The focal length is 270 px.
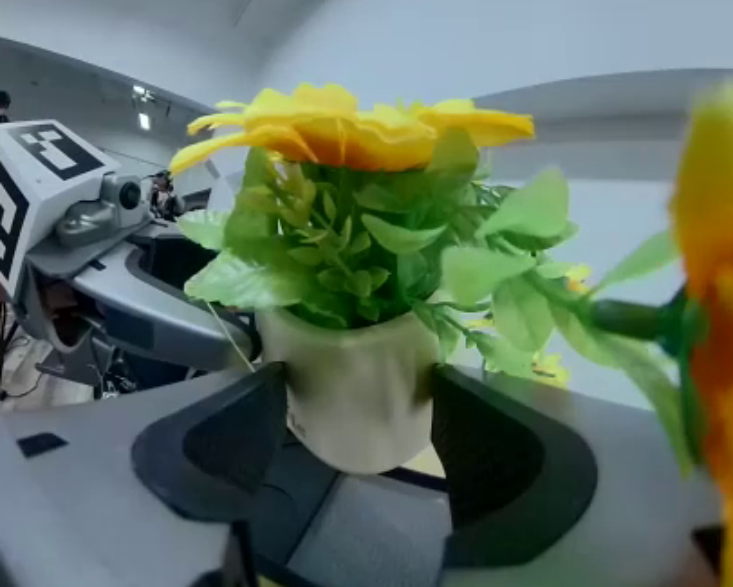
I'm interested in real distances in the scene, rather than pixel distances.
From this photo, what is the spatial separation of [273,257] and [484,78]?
2.316 feet

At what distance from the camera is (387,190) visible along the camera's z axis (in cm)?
9.2

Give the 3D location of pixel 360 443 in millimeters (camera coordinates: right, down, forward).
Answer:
(-3, 72, 127)

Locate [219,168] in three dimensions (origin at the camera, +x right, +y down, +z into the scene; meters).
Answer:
(-1.513, -1.212, 2.358)

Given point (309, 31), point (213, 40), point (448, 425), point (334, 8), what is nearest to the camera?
point (448, 425)

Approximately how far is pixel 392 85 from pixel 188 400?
97.3 centimetres

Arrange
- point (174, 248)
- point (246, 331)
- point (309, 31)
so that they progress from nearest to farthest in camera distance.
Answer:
1. point (246, 331)
2. point (174, 248)
3. point (309, 31)

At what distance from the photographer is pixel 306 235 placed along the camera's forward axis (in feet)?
0.336

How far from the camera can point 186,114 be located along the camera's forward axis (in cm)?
419.1

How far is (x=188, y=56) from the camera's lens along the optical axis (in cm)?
178.9

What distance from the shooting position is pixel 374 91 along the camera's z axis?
792 mm

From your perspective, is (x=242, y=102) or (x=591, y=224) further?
(x=242, y=102)

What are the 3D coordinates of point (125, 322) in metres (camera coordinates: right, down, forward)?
(-0.118, 0.020, 0.110)

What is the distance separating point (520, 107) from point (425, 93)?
0.900 ft

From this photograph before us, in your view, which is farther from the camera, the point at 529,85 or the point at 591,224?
the point at 591,224

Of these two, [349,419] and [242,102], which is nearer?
[349,419]

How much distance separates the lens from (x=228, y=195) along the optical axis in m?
2.451

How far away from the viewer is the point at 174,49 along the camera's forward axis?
166.8 cm

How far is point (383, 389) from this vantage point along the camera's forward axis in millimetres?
114

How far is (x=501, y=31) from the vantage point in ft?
1.472

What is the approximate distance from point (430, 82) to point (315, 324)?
81.0cm

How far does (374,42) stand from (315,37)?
0.845 metres

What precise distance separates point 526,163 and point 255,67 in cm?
319.7
